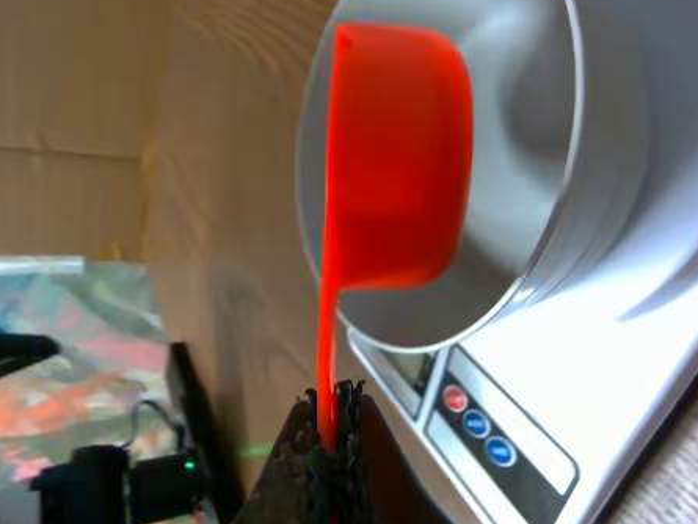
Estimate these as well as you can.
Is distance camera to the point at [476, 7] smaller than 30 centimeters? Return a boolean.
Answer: True
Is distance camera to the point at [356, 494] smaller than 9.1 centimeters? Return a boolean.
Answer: True
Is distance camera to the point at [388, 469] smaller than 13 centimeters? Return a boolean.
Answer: True
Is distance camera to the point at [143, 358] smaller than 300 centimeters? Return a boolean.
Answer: True
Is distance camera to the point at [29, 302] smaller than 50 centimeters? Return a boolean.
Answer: False
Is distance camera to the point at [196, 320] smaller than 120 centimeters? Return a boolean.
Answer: True
